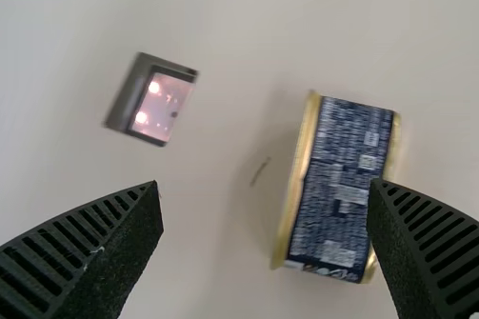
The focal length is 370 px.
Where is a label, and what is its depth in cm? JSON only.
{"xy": [343, 245], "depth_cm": 21.1}
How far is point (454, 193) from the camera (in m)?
0.24
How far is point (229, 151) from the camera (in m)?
0.26
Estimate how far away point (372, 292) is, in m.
0.23
